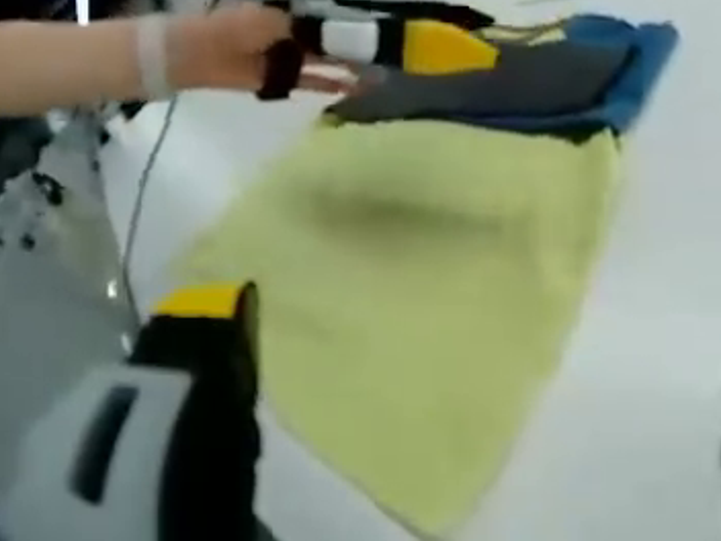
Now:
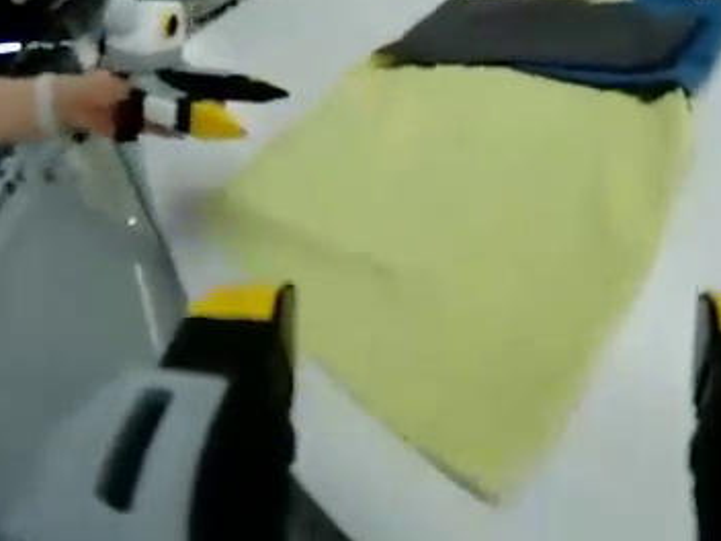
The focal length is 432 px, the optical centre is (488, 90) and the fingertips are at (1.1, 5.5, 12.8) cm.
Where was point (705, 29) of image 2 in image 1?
[635, 62]
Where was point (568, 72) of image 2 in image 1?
[499, 120]
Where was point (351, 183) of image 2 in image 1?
[300, 244]
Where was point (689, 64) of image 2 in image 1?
[618, 101]
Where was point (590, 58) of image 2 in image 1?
[521, 104]
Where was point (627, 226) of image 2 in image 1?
[558, 268]
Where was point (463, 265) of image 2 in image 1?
[402, 317]
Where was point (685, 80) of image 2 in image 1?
[613, 119]
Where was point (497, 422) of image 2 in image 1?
[436, 463]
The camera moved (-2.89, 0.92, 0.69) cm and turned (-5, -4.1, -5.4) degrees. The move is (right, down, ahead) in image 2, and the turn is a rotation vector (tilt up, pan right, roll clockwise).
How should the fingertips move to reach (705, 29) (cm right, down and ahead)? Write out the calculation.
Match in image 1: (635, 62)
Lens distortion: too large to triangulate
Depth by eye ~ 31.4 cm
Right of the camera ~ 17.5 cm
Down from the camera ~ -4.9 cm
From the fingertips = (right, down, depth) - fingertips = (17.5, -4.9, 31.4) - (1.1, 5.5, 12.8) = (16.4, -10.4, 18.6) cm
Is that point where the fingertips would close? no
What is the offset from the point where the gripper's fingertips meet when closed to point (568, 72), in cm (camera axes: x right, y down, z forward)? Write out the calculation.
Match in image 1: (499, 120)
Lens distortion: small
Without the rotation = (499, 120) rotated by (5, 4.1, 5.4) degrees = (529, 85)
Shift in x = 529 - 568 = -39 px
Pixels from centre = 529 - 488 = 41 px
Depth = (focal length * move right - pixels from centre * move ahead) / shift = (432 * (-2.89) - 41 * 0.69) / (-39) = (-1248.48 - 28.29) / (-39) = -1276.77 / (-39) = 32.7 cm
Right of the camera = (x - centre x) * depth / focal length = (568 - 488) * 32.7 / 432 = 6.1 cm
Down from the camera = (y - centre y) * depth / focal length = (72 - 90) * 32.7 / 432 = -1.4 cm
From the fingertips = (right, down, depth) - fingertips = (6.1, -1.4, 32.7) - (1.1, 5.5, 12.8) = (5.0, -6.9, 19.9) cm
Is that point where the fingertips would close? no
